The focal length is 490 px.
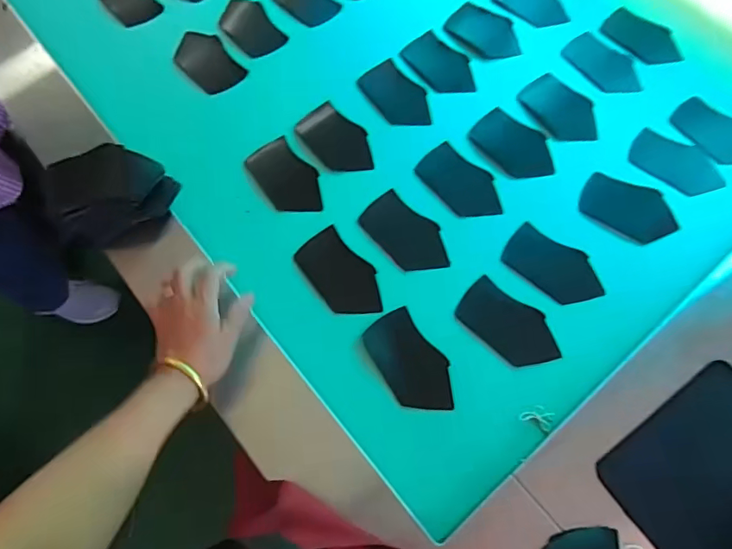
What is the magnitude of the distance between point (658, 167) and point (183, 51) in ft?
2.451

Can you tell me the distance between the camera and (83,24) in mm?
788

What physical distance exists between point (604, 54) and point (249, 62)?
22.19 inches

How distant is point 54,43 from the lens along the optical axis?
75.8 cm

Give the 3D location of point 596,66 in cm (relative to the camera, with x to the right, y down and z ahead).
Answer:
(36.1, -32.6, 77.4)

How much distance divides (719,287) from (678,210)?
0.124 metres

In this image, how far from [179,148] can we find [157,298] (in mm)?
258

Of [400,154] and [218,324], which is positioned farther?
[400,154]

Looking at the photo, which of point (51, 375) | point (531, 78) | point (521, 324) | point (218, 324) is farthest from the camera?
point (51, 375)

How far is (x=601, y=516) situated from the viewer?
510mm

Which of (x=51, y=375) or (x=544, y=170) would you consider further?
(x=51, y=375)

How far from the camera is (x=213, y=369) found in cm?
48.9

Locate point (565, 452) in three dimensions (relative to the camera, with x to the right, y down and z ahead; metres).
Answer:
(0.220, 0.196, 0.543)

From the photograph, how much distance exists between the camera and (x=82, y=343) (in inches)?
54.67

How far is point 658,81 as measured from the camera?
2.509 feet

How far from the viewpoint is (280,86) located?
75.7cm

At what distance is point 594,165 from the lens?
708mm

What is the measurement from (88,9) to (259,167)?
1.417 feet

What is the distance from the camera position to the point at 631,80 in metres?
0.764

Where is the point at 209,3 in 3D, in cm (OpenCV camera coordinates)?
(-26.4, -45.5, 82.9)

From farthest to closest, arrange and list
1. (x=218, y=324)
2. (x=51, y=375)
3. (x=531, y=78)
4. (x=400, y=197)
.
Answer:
(x=51, y=375) > (x=531, y=78) > (x=400, y=197) > (x=218, y=324)

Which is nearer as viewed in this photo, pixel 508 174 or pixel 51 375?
pixel 508 174

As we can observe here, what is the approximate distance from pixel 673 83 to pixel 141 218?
2.650 ft
